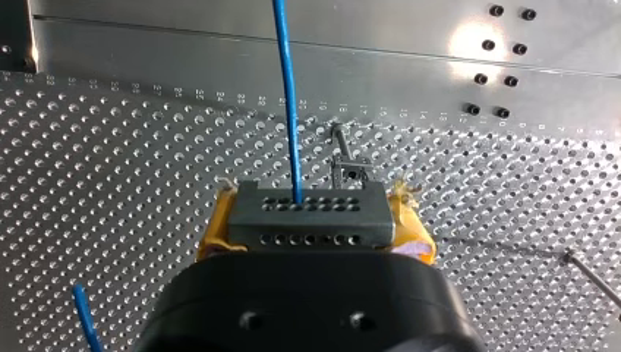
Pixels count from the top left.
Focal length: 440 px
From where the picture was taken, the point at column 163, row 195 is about 503 millimeters away.
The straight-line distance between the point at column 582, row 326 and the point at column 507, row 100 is 343 millimeters.
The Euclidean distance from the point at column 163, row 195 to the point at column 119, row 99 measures 115 millimeters.
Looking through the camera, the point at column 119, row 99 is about 458 millimeters away.
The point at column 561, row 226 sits 523 millimeters from the camera.
